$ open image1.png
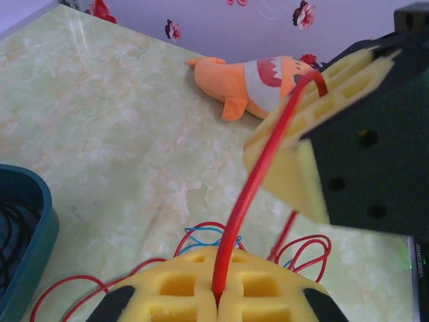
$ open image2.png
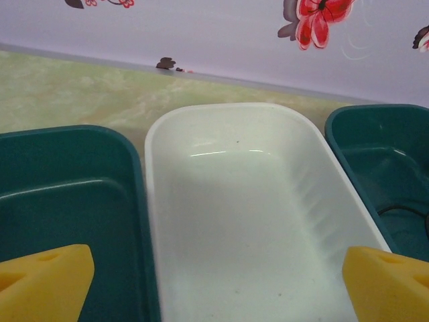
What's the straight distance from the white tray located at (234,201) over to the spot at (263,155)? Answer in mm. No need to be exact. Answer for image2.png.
69 mm.

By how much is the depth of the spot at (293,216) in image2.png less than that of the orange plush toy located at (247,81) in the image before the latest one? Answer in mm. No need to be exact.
115 mm.

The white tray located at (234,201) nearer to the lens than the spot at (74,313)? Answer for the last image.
No.

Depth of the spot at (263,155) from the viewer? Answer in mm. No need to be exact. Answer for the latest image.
301 mm.

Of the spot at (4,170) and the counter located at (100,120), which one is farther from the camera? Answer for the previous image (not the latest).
The counter located at (100,120).

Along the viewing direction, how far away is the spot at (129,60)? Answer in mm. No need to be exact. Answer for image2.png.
416 mm.

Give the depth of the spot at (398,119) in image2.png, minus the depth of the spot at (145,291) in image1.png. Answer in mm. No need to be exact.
238 mm.

